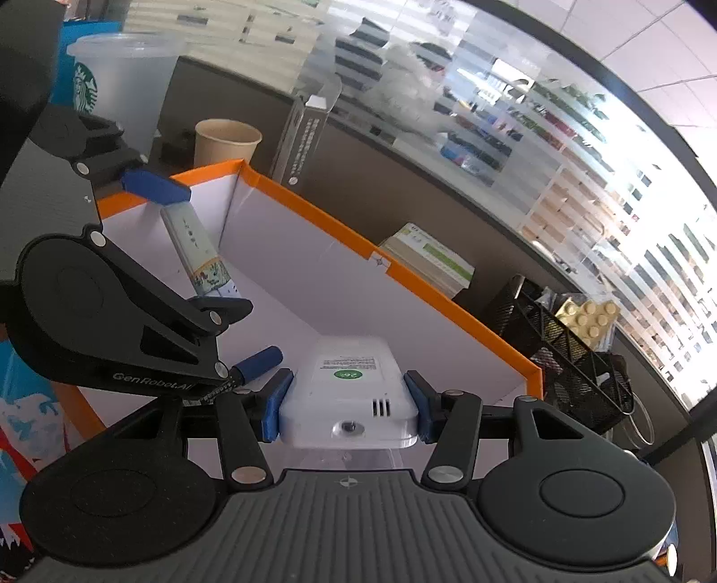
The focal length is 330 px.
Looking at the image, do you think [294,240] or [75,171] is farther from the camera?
[294,240]

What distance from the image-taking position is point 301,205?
239 mm

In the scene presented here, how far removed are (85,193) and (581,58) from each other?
40.5 cm

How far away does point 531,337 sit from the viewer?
264mm

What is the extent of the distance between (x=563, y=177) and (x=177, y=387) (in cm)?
36.8

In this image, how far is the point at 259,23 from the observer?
1.098 ft

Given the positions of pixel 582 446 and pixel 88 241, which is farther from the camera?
pixel 88 241

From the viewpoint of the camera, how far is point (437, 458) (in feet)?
0.21

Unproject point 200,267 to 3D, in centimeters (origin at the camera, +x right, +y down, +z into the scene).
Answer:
(-8.5, -1.8, 18.1)

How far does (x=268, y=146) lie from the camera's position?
40.8cm

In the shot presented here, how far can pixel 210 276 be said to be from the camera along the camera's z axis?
18.3cm

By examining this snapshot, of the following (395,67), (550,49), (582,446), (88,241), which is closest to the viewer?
(582,446)

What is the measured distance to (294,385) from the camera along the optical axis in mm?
122

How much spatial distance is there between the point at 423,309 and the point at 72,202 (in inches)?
8.46

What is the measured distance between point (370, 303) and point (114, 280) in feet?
0.60

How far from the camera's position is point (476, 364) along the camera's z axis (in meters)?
0.23

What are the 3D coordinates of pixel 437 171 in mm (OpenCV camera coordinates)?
(99, -140, 342)

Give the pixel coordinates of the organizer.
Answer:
(578,359)
